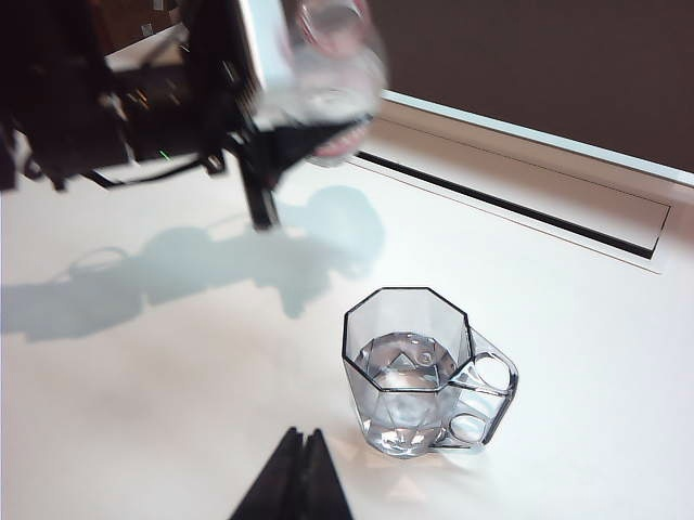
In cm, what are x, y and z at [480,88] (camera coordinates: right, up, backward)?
(15.7, 21.0, -61.0)

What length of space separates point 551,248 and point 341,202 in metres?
0.227

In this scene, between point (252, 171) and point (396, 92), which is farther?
point (396, 92)

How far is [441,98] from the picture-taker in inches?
25.71

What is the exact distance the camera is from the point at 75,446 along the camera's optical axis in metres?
0.363

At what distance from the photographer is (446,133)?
2.122 feet

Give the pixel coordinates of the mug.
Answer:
(407, 368)

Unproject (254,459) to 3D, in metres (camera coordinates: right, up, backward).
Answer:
(-0.070, -0.143, -0.351)

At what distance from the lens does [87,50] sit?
0.268 metres

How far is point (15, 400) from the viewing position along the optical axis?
1.284ft

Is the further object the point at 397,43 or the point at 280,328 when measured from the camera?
the point at 397,43

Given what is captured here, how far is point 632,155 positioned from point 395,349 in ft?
1.305

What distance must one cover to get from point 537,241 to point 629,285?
9.1 centimetres

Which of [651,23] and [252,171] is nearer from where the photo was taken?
[252,171]

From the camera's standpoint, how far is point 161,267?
0.492 meters

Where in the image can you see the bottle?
(331, 77)

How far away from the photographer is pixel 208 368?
0.406 meters

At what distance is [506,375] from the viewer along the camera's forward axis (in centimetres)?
39.1

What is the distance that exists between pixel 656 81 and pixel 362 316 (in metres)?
0.405
